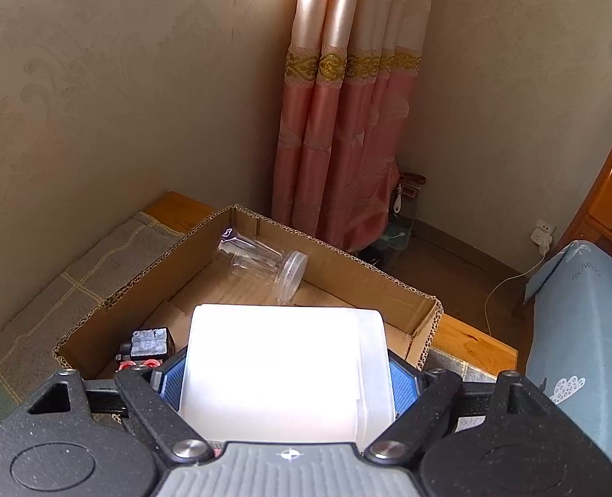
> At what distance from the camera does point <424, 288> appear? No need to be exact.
~1.20 m
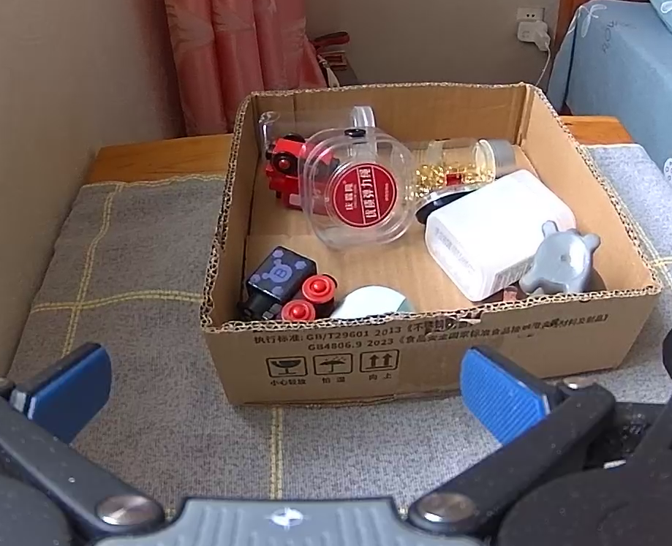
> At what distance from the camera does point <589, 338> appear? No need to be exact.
~0.29 m
